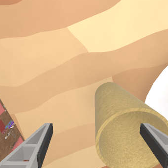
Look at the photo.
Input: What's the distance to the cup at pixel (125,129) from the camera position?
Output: The camera is 7.4 inches from the cup at pixel (125,129).
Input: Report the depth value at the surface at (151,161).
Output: I'd estimate 5.4 inches.
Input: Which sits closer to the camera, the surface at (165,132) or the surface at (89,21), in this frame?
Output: The surface at (165,132) is the nearer one.
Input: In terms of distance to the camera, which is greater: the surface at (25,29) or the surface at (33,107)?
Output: The surface at (33,107) is the farther one.
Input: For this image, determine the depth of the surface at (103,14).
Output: Somewhere near 7.9 inches.
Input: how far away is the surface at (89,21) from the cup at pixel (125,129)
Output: About 6.3 inches, straight-line.
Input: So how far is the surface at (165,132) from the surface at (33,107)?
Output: It's about 7.7 inches.
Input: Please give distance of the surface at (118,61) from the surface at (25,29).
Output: About 5.9 inches, straight-line.
